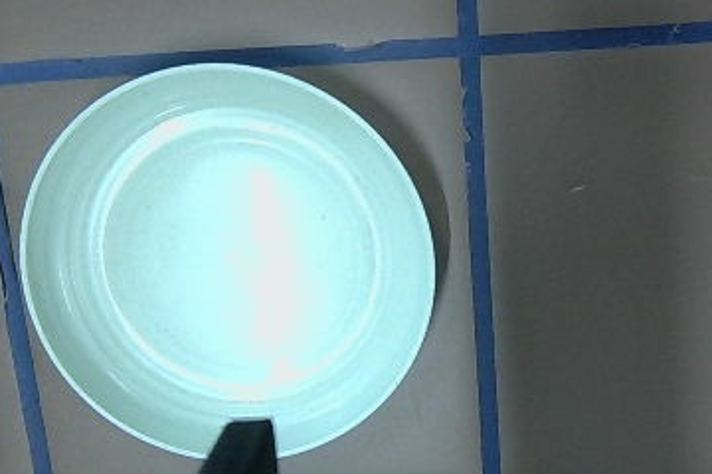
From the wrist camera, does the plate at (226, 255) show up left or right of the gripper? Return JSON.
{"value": "left"}
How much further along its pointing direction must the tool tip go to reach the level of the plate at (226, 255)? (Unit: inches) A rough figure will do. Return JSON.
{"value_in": 12}
